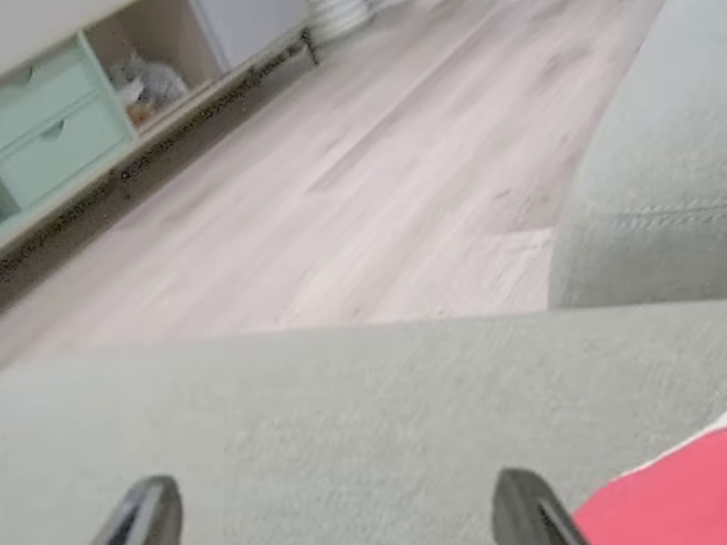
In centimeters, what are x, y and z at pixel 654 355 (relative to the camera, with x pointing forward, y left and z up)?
(28.4, -10.3, -3.0)

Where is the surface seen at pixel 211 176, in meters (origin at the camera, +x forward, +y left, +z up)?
(2.394, 0.447, 0.273)

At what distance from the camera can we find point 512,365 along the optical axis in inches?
12.14

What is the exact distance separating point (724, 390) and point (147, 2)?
280.1cm

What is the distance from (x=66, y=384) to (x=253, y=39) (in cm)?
253.0

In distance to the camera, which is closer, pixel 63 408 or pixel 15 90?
pixel 63 408

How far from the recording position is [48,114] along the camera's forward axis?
2226mm

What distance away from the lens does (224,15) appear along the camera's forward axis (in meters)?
2.762

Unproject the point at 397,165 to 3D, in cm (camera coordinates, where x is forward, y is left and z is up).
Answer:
(180.2, -7.0, 22.5)

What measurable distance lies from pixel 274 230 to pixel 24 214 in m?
0.799

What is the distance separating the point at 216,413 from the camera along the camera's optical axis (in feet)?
1.183

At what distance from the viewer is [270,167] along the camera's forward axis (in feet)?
7.270

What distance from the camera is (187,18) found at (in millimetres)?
2723

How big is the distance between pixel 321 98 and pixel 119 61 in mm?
721

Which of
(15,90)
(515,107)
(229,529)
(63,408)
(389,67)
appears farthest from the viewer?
(389,67)

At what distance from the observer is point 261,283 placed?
153.6cm

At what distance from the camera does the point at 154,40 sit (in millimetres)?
2836

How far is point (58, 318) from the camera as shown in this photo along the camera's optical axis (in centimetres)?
187.3

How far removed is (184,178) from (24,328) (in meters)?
0.793

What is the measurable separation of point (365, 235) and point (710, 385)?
1.281 metres

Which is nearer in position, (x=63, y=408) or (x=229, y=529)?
(x=229, y=529)

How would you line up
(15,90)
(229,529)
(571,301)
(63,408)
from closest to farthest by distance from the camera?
(229,529) < (63,408) < (571,301) < (15,90)

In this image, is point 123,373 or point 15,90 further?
point 15,90
